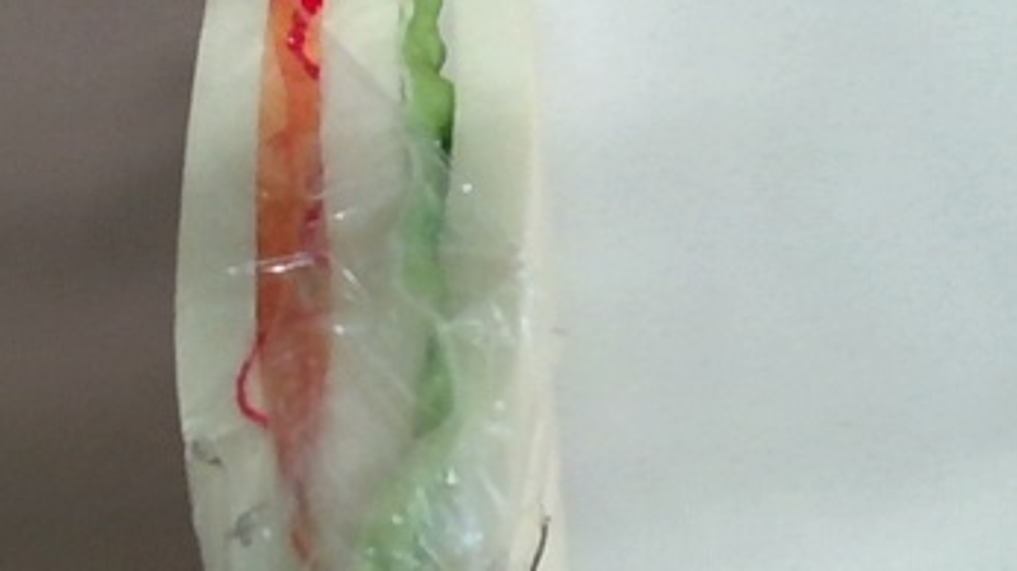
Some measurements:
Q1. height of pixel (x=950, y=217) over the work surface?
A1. 0 mm.

